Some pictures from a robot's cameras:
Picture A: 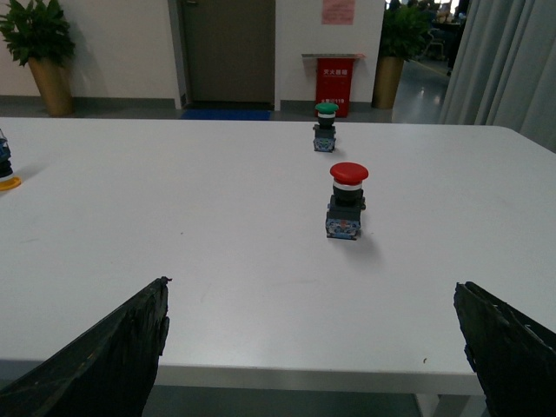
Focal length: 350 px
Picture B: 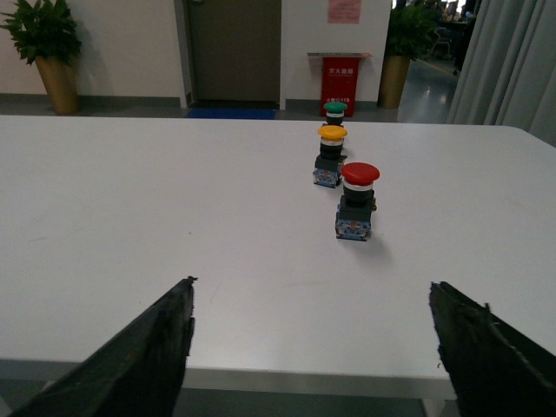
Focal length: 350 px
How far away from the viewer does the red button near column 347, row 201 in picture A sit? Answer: 13.6 inches.
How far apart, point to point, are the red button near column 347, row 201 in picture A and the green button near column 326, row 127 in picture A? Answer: 10.7 inches.
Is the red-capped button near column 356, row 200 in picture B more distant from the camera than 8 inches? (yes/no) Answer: Yes.
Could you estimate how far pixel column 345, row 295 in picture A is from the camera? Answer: 11.8 inches.
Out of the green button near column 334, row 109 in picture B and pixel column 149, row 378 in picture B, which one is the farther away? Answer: The green button near column 334, row 109 in picture B.
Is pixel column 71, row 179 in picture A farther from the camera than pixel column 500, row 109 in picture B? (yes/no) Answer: No.
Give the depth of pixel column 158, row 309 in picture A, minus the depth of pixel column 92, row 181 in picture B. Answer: -15.6 inches.
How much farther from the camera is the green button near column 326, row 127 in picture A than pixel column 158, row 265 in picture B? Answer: 9.7 inches.
